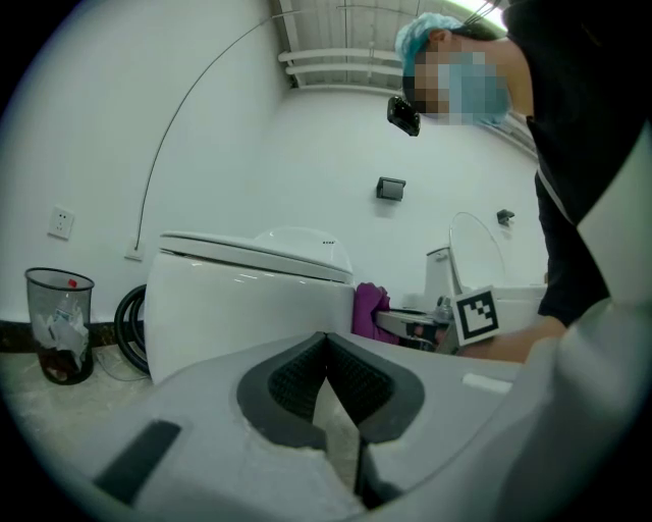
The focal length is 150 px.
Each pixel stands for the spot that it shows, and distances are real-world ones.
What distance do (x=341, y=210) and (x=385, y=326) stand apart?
2.870ft

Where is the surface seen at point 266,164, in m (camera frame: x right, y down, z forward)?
(-0.501, -0.774, 1.111)

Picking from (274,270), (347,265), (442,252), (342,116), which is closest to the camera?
(274,270)

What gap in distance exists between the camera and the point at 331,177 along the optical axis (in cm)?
103.7

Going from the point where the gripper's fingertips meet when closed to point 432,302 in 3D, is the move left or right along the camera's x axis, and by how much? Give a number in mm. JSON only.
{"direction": "right", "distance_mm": 479}

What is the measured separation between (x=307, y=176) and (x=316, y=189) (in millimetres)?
135

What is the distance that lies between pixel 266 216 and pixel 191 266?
1.01m

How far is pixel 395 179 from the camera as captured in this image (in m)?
0.90

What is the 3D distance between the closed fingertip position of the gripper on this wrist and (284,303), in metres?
0.06

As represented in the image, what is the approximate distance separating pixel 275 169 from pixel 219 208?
0.53 metres

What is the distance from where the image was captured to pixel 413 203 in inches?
37.80

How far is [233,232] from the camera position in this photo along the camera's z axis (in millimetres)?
1027

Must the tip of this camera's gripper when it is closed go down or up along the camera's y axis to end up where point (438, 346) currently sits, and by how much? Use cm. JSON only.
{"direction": "down", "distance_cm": 6.9}

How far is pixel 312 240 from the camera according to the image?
628 mm

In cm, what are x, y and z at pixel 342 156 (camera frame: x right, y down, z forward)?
(12.3, -78.8, 106.2)

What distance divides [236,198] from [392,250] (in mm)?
1167

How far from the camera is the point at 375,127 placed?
3.603 feet

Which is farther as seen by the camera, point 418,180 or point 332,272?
point 418,180

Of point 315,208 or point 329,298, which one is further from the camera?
point 315,208

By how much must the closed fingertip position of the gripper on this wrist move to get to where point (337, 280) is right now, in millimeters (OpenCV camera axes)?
(6, -24, 85)

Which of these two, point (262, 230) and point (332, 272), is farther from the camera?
point (262, 230)

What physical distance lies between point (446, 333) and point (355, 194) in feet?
3.29

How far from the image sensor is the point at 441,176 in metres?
0.97

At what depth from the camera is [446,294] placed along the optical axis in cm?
53.1

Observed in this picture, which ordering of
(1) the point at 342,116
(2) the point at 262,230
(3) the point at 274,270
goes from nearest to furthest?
(3) the point at 274,270
(2) the point at 262,230
(1) the point at 342,116

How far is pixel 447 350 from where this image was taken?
0.15 meters

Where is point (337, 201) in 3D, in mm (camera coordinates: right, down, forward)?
(73, -385, 1005)
